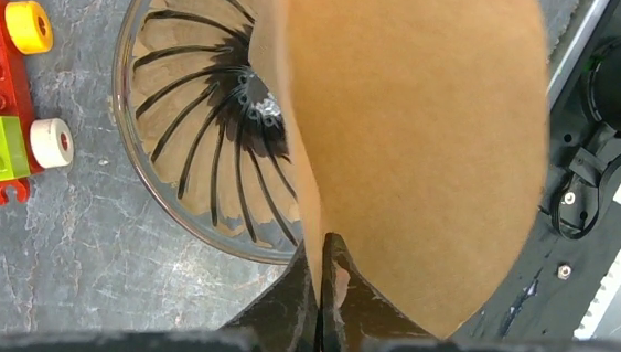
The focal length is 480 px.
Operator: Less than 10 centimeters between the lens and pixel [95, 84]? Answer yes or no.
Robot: No.
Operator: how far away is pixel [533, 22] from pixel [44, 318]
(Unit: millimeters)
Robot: 308 millimeters.
